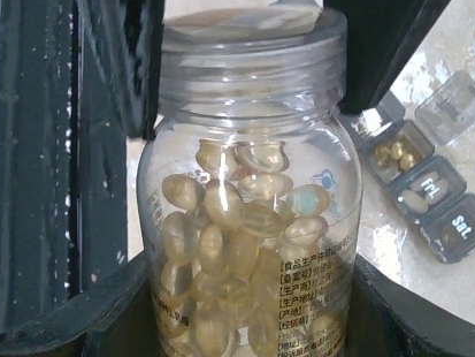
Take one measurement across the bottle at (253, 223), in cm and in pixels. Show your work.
Actual size ~ 4.8 cm
Endpoints: (143, 233), (359, 214)
Size in the image = sqrt((359 - 143)**2 + (233 - 214)**2) = 217 px
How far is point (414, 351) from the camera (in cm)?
6.9
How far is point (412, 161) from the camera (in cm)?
28.2
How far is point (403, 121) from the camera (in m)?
0.277
